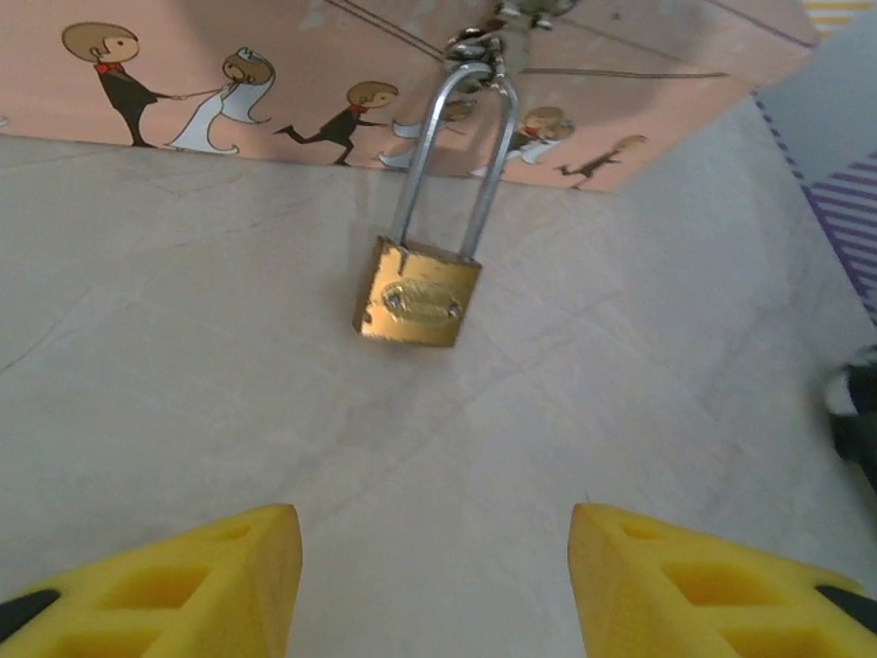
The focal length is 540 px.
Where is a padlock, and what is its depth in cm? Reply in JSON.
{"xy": [418, 287], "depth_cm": 14.2}
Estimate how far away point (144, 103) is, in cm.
12.1
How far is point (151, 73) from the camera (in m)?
0.11
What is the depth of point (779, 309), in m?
0.28
